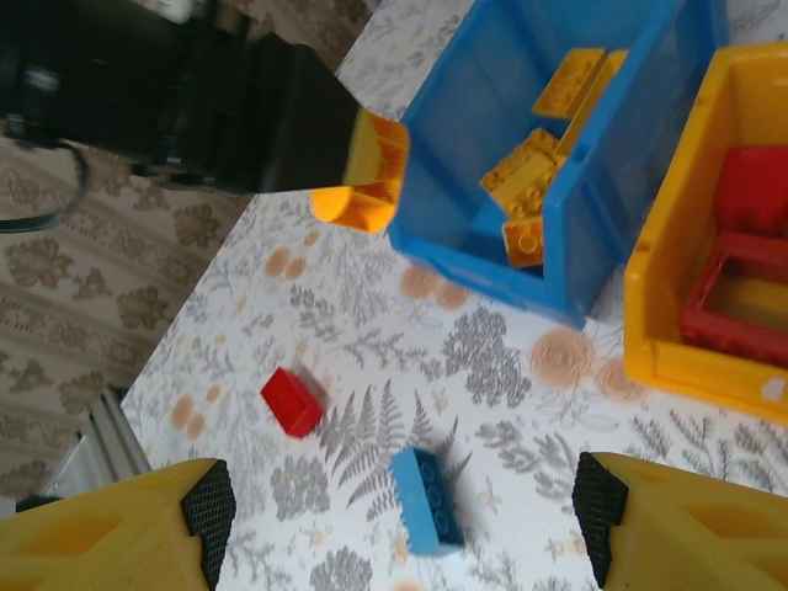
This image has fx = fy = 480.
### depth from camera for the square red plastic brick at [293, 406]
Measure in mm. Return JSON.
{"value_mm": 416}

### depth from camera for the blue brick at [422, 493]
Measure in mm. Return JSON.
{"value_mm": 299}

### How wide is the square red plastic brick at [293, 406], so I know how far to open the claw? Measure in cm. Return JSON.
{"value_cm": 3.6}

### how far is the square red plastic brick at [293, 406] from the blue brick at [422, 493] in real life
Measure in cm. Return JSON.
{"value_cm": 16.0}

